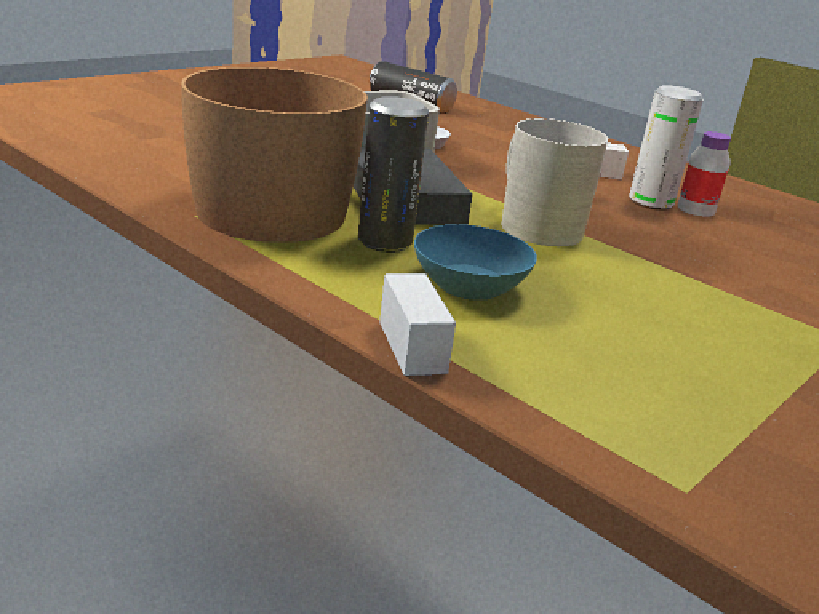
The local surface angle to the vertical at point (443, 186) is 89°.
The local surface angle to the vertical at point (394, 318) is 0°.
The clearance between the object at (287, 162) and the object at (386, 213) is 0.012 m.
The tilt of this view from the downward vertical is 63°.
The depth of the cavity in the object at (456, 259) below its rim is 0.031 m.
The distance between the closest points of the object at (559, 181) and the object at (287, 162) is 0.150 m.
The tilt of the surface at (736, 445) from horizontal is 1°.
